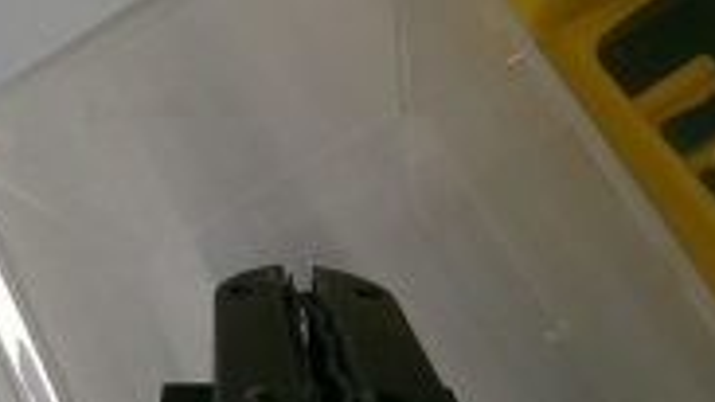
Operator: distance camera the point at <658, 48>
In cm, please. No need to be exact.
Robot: about 20 cm
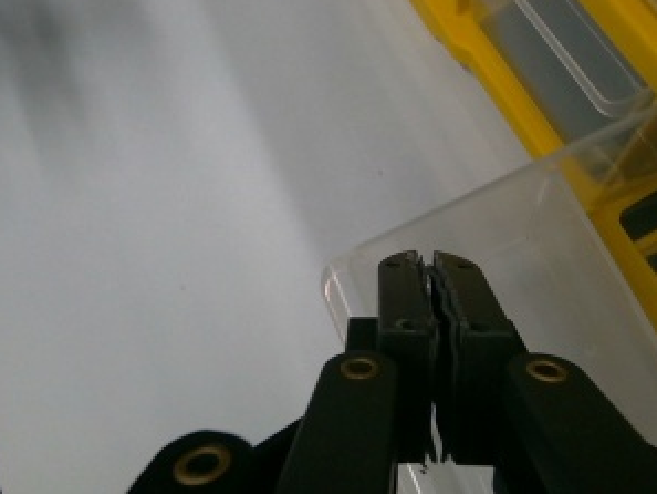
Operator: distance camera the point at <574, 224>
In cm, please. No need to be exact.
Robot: about 14 cm
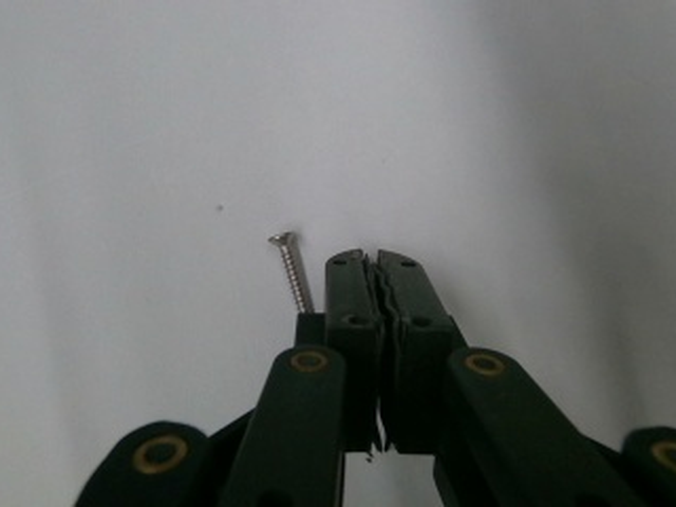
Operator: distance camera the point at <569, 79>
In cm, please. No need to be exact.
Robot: about 11 cm
